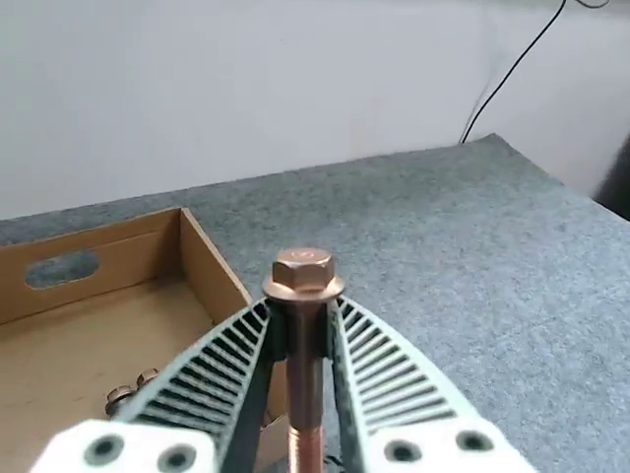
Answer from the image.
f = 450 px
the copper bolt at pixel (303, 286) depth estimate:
0.111 m
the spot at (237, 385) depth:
0.091 m
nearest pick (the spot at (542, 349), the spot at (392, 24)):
the spot at (542, 349)
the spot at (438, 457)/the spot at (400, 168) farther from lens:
the spot at (400, 168)
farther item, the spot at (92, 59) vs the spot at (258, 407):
the spot at (92, 59)
